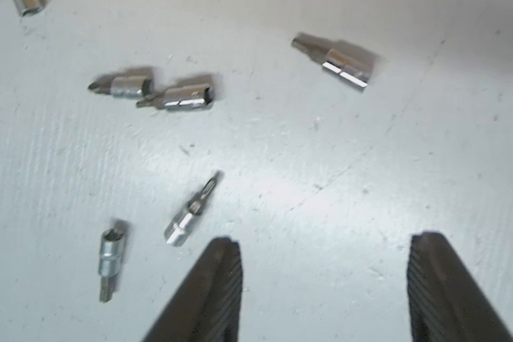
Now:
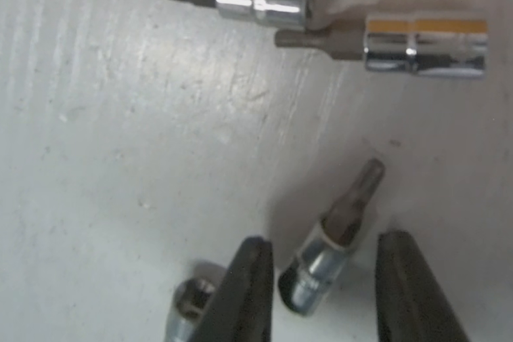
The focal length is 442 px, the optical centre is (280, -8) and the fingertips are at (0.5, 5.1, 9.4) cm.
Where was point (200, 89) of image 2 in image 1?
[110, 132]
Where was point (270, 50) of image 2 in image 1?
[135, 110]
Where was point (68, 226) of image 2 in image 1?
[56, 212]
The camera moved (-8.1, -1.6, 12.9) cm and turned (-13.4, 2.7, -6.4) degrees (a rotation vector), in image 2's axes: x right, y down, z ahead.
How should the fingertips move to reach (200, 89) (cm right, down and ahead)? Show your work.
In image 1: (110, 132)
Lens distortion: small
Without the rotation = (110, 132) rotated by (13.4, -2.7, 6.4) degrees = (84, 6)
Shift in x = 84 − 200 = -116 px
Pixels from centre = 84 − 280 = -196 px
Depth = (focal length × move right − pixels from centre × move ahead) / shift = (442 × (-8.1) − (-196) × 12.9) / (-116) = (-3580.2 − (-2528.4)) / (-116) = -1051.8 / (-116) = 9.1 cm
Right of the camera = (x − centre x) × depth / focal length = (200 − 280) × 9.1 / 442 = -1.6 cm
Down from the camera = (y − centre y) × depth / focal length = (89 − (-8)) × 9.1 / 442 = 2.0 cm
From the fingertips = (right, down, depth) − fingertips = (-1.6, 2.0, 9.1) − (0.5, 5.1, 9.4) = (-2.1, -3.1, -0.3) cm
Between the fingers? no
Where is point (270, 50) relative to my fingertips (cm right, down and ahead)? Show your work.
In image 1: (135, 110)
Lens distortion: small
Without the rotation = (135, 110) rotated by (13.4, -2.7, 6.4) degrees = (110, -12)
Shift in x = 110 − 270 = -160 px
Pixels from centre = 110 − 280 = -170 px
Depth = (focal length × move right − pixels from centre × move ahead) / shift = (442 × (-8.1) − (-170) × 12.9) / (-160) = (-3580.2 − (-2193)) / (-160) = -1387.2 / (-160) = 8.7 cm
Right of the camera = (x − centre x) × depth / focal length = (270 − 280) × 8.7 / 442 = -0.2 cm
Down from the camera = (y − centre y) × depth / focal length = (50 − (-8)) × 8.7 / 442 = 1.1 cm
From the fingertips = (right, down, depth) − fingertips = (-0.2, 1.1, 8.7) − (0.5, 5.1, 9.4) = (-0.7, -4.0, -0.7) cm
Between the fingers? no
